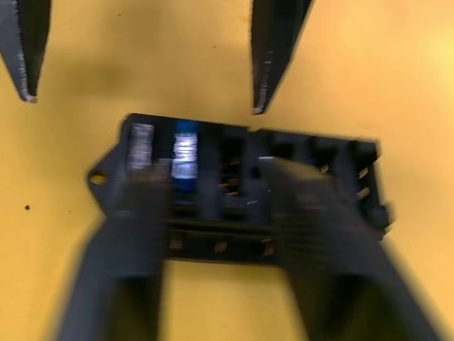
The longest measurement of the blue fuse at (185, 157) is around 24 millimetres.
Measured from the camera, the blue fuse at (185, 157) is 115 millimetres away.
